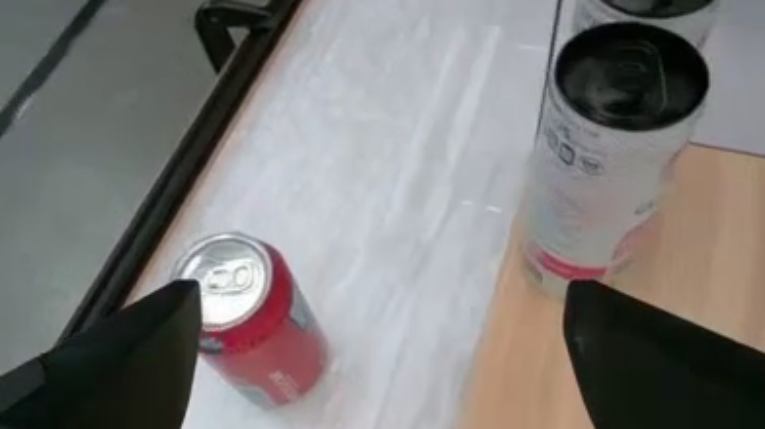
up or down in the cam view to aim at the red can at (x=258, y=316)
Tell me briefly.
Answer:
Down.
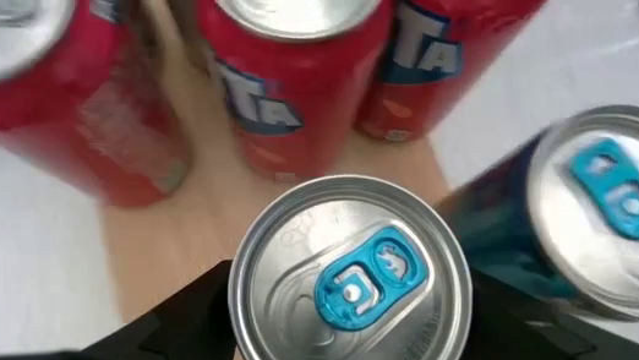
up or down in the cam view to aim at the blue can at (x=350, y=288)
Tell me briefly.
Answer:
Up.
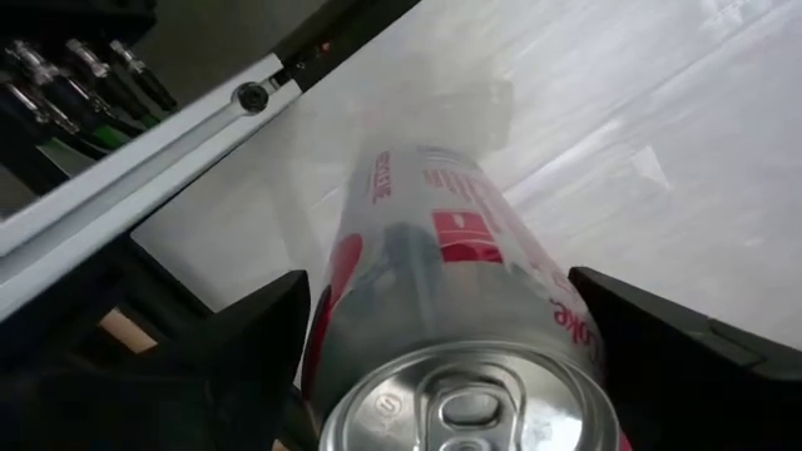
up or down in the cam view to aim at the silver-and-red cola can at (x=464, y=251)
Tell me briefly.
Answer:
Up.
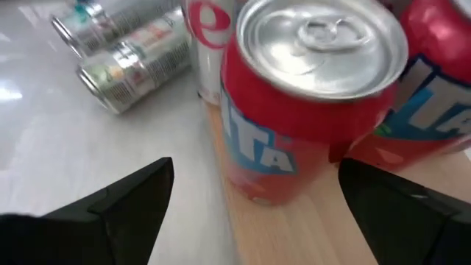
up or down in the cam view to aim at the red Fanta can at (x=309, y=110)
Tell me briefly.
Answer:
Up.
